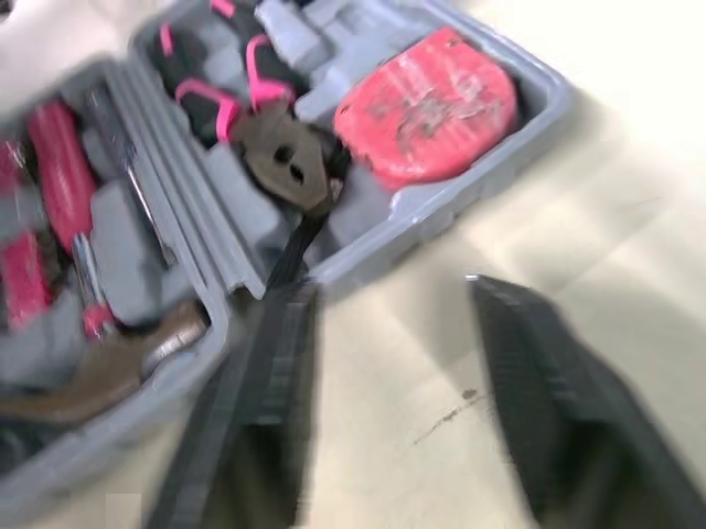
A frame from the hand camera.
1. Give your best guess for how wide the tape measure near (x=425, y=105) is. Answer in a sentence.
The tape measure near (x=425, y=105) is roughly 54 mm across.
